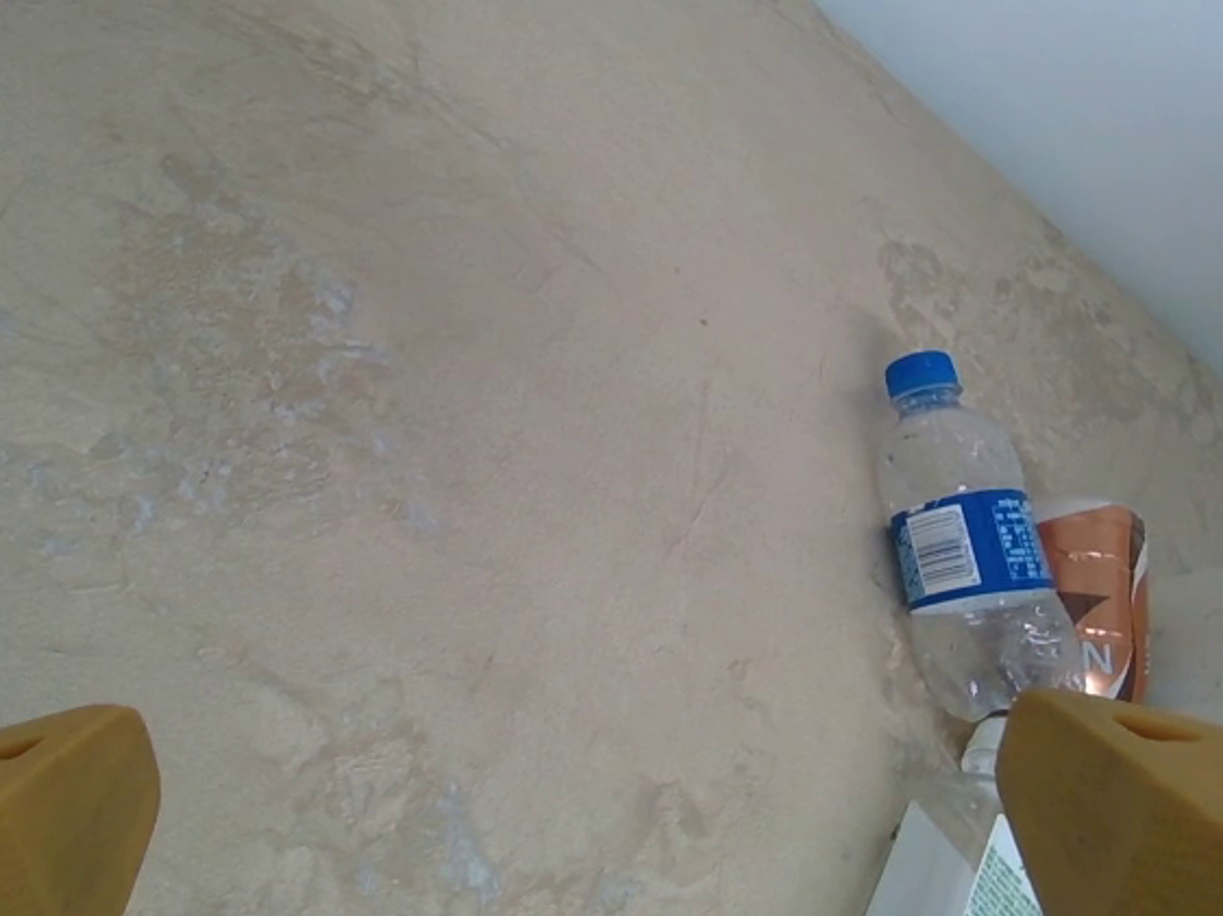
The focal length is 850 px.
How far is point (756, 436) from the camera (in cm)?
36.1
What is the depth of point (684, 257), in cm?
37.2
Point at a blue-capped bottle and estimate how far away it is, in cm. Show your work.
Position in the image: (989, 621)
Edge pixels: (897, 551), (1031, 510)
Apparent size = sqrt((1031 - 897)**2 + (551 - 510)**2) = 140 px
Actual size ~ 5.5 cm
Depth = focal length * actual size / apparent size = 850 * 5.5 / 140 = 33.4 cm
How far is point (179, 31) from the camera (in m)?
0.280
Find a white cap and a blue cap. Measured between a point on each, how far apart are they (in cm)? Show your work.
White cap: pixel (978, 762), depth ~ 34.9 cm
Blue cap: pixel (925, 370), depth ~ 38.1 cm
Offset in the image plane ~ 16.5 cm
Depth offset = 38.1 - 34.9 = 3.2 cm
Straight-line distance = sqrt(offset in the image plane**2 + depth offset**2) = sqrt(16.5**2 + 3.2**2) = 16.8 cm
